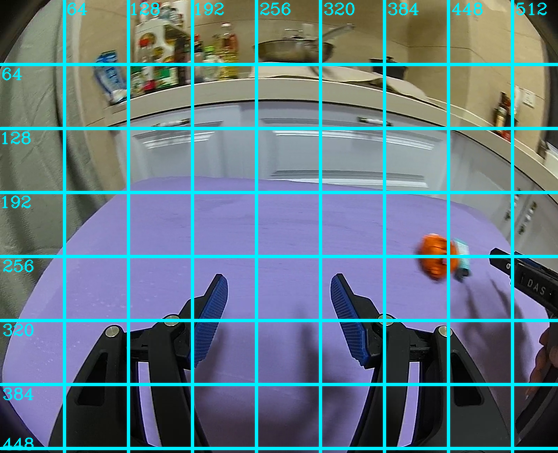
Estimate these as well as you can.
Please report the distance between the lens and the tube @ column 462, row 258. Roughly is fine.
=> Approx. 0.20 meters
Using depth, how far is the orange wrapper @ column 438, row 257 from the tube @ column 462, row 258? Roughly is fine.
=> Approx. 0.06 meters
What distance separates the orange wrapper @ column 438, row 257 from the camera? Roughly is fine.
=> Approx. 0.19 meters
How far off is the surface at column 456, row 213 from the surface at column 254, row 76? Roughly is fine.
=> Approx. 0.63 meters
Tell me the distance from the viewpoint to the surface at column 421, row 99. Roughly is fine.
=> Approx. 0.60 meters
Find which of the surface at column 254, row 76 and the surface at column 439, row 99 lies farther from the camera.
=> The surface at column 439, row 99
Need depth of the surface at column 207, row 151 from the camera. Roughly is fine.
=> Approx. 0.57 meters
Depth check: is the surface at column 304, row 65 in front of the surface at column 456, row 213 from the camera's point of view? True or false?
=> False
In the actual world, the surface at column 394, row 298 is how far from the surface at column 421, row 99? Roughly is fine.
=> Approx. 0.83 meters
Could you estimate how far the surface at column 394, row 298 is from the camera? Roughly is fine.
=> Approx. 0.18 meters
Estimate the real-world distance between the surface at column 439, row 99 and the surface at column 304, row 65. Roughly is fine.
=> Approx. 0.73 meters
